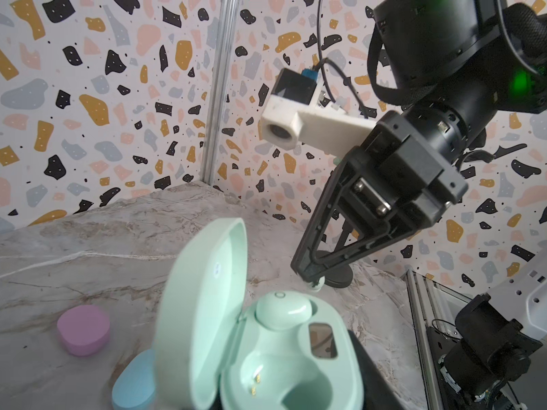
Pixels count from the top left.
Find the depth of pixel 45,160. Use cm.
44.9
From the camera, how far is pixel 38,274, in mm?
356
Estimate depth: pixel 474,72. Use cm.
17.1
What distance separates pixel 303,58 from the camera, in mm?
644
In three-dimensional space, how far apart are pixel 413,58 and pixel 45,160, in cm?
58.4
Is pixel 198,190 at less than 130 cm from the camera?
Yes.
